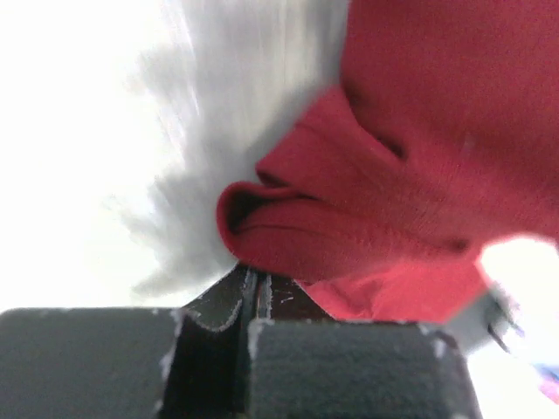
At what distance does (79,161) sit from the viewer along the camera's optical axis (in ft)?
0.361

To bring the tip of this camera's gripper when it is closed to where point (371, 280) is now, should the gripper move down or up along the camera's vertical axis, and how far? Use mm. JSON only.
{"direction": "down", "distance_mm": 25}

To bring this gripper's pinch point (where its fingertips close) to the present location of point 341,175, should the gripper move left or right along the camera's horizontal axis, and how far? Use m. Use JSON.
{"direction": "right", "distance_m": 0.027}

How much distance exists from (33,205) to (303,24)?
11.2 centimetres

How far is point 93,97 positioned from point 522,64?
4.93 inches

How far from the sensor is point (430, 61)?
0.103 meters

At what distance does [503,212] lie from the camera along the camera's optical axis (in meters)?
0.104

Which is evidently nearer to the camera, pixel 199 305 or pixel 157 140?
pixel 199 305

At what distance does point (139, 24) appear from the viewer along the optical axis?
0.331 feet

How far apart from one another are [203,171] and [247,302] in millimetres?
65

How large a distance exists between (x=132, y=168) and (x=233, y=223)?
41mm

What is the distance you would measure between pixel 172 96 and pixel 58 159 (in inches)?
1.62

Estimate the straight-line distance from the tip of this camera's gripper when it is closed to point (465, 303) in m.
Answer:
0.217

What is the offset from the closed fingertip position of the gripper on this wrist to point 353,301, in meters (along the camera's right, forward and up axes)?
(0.053, 0.064, -0.038)

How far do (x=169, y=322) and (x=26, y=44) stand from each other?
0.097m

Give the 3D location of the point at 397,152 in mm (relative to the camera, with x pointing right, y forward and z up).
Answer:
(39, 110, 19)

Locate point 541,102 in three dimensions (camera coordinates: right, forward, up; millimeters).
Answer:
(74, 95, 31)

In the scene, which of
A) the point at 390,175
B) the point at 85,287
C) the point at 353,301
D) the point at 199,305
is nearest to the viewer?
the point at 199,305

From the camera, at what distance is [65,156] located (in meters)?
0.108

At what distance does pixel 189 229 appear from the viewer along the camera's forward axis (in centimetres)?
14.1

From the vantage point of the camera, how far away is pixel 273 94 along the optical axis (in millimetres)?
132

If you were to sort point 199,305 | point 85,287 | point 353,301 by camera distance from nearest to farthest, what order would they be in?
point 199,305
point 85,287
point 353,301

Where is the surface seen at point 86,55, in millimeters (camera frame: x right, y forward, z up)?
(-56, 98, 45)

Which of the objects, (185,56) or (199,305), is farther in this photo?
(185,56)

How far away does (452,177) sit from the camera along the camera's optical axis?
0.344ft

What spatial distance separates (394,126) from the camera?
11.2 cm

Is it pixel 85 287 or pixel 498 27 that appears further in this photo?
pixel 85 287
